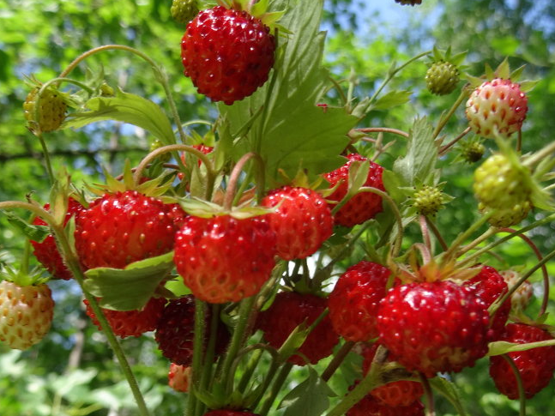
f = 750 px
[request] Give me the range from the camera to the green leaf at x=124, y=114. Reply in plain English.
[reply] It's roughly 9.7 cm from the lens.
